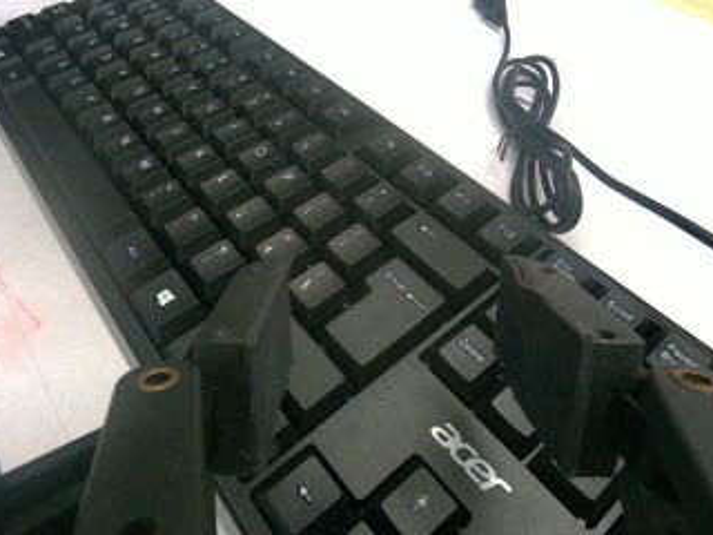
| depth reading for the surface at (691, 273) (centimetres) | 17.8 |
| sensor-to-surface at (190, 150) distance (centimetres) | 18.9 |
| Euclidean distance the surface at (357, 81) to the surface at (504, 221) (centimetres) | 13.3 |
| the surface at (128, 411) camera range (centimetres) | 6.2 |
